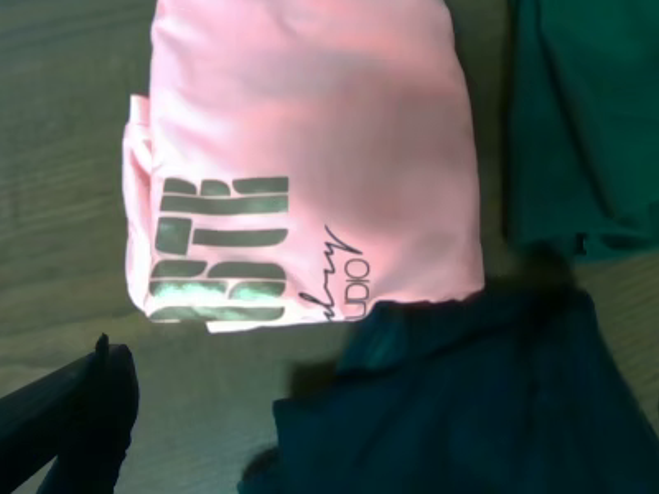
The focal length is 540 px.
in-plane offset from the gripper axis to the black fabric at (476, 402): right 0.035 meters; down 0.114 meters
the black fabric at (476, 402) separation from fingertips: 0.161 meters
